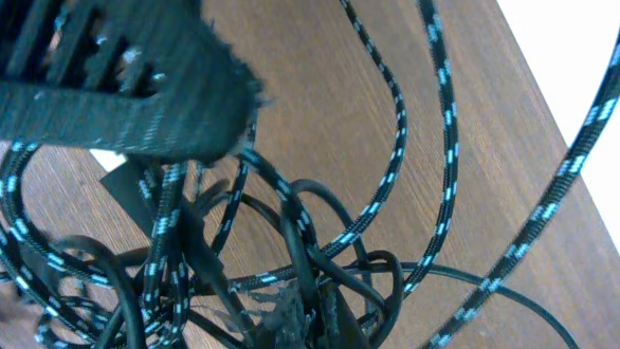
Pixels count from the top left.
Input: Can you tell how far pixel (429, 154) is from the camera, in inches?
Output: 15
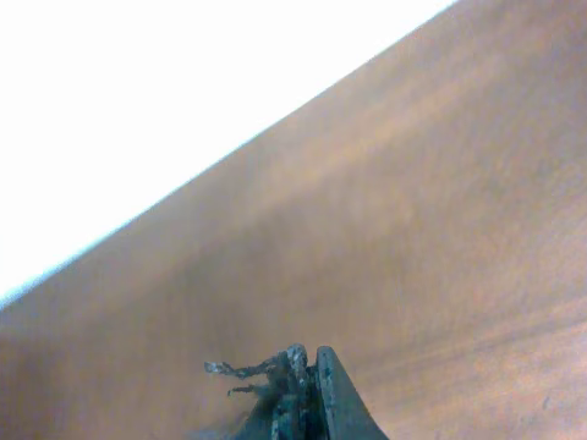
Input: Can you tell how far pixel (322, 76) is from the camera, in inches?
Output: 22
